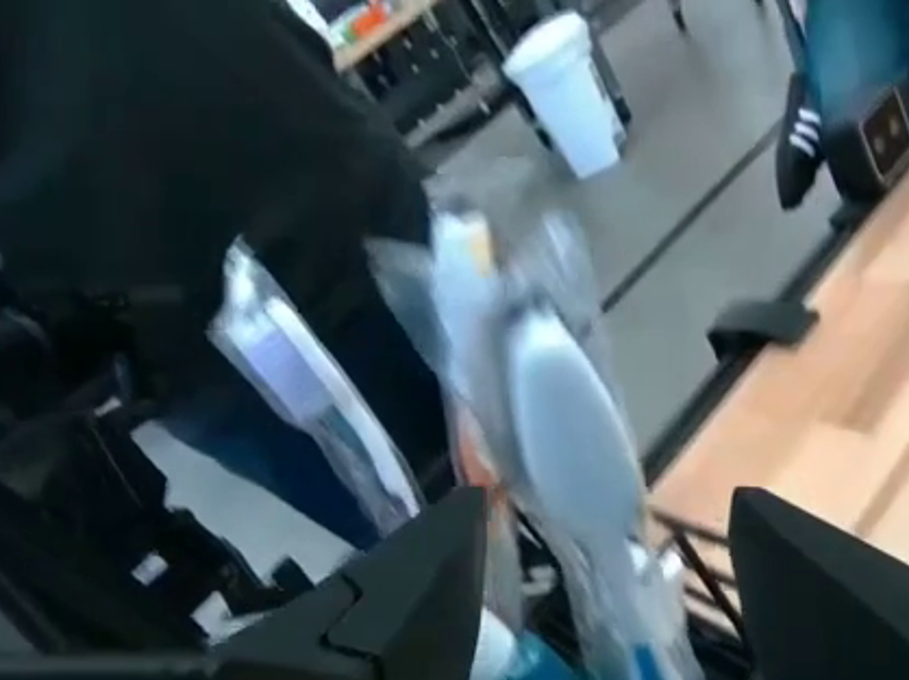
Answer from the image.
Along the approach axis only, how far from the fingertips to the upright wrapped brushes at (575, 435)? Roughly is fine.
5 centimeters.
